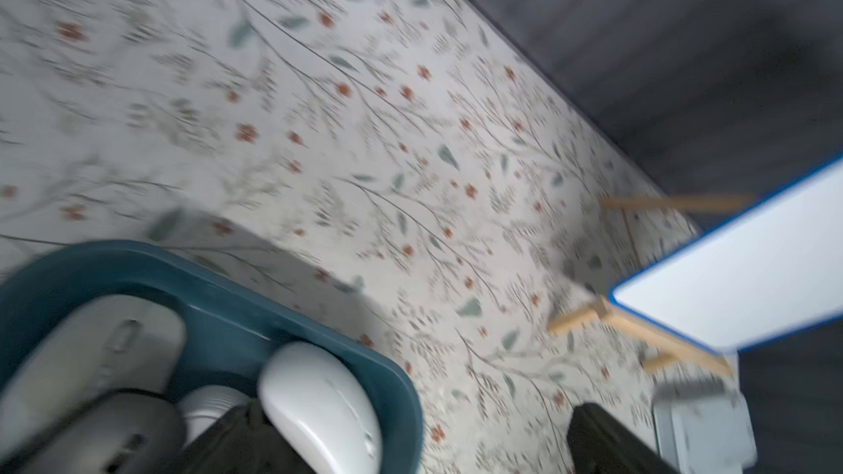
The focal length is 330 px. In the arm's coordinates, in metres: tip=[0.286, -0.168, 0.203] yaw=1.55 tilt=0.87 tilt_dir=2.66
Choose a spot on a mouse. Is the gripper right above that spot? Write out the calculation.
Mouse: at (318, 408)
Spot straight below the gripper: (310, 373)
Gap right in the image ≈ 0.005 m
Gap up in the image ≈ -0.020 m
Image right, in the arm's axes = (cos(yaw), sin(yaw)) = (cos(1.55), sin(1.55)) = (0.021, 1.000)
Image up, in the arm's axes = (-sin(yaw), cos(yaw)) = (-1.000, 0.021)
Move = gap right × image right + gap up × image up = 0.005 × (0.021, 1.000) + (-0.020) × (-1.000, 0.021) = (0.020, 0.005) m
Target = tip + move = (0.286, -0.168) + (0.020, 0.005) = (0.306, -0.163) m
Distance to move = √(0.020² + 0.005²) = 0.021 m
Lined up (within 0.02 m)? 0.021 ≥ 0.02, so no
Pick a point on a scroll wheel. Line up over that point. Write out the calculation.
Scroll wheel: at (128, 328)
Spot straight below the gripper: (310, 373)
Gap right in the image ≈ -0.105 m
Gap up in the image ≈ 0.026 m
Image right, in the arm's axes = (cos(yaw), sin(yaw)) = (cos(1.55), sin(1.55)) = (0.021, 1.000)
Image up, in the arm's axes = (-sin(yaw), cos(yaw)) = (-1.000, 0.021)
Move = gap right × image right + gap up × image up = -0.105 × (0.021, 1.000) + 0.026 × (-1.000, 0.021) = (-0.028, -0.104) m
Target = tip + move = (0.286, -0.168) + (-0.028, -0.104) = (0.258, -0.272) m
Distance to move = √((-0.028)² + (-0.104)²) = 0.108 m
Lined up before moving (within 0.02 m)? 0.108 ≥ 0.02, so no
